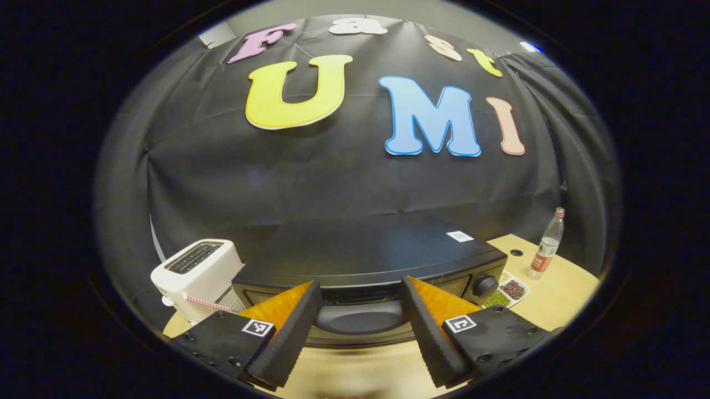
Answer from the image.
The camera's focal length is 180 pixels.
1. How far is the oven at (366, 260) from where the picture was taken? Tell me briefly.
In this image, the depth of the oven at (366, 260) is roughly 7.9 in.
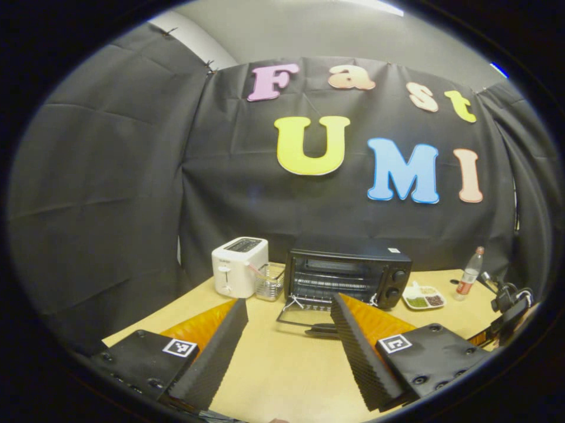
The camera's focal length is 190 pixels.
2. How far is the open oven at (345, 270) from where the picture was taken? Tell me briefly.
In this image, the depth of the open oven at (345, 270) is roughly 24.8 in.
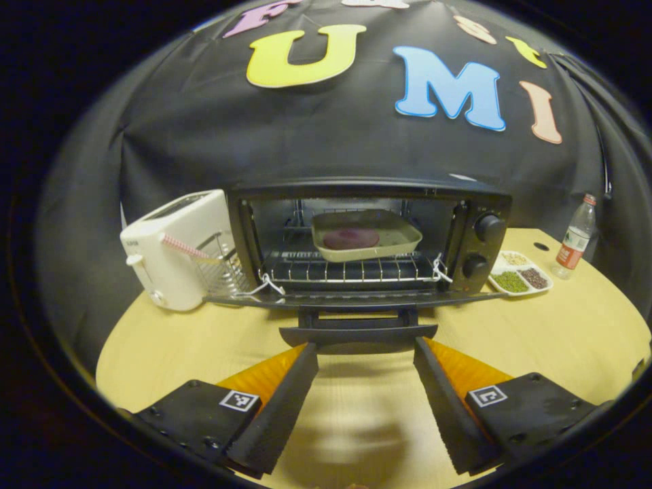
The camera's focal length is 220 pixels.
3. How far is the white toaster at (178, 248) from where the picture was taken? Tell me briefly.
In this image, the depth of the white toaster at (178, 248) is roughly 10.6 in.
